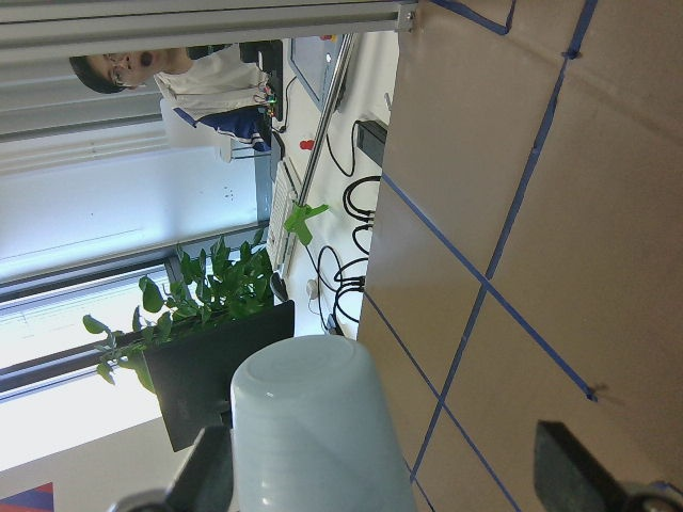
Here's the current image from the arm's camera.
Work out how much the end effector should move sideways and vertically to point at the white IKEA cup. Tell me briefly. 0.021 metres to the left and 0.010 metres down, then it's aligned.
If I'm looking through this camera, how far away is the white IKEA cup? Tell me briefly. It's about 0.171 metres away.
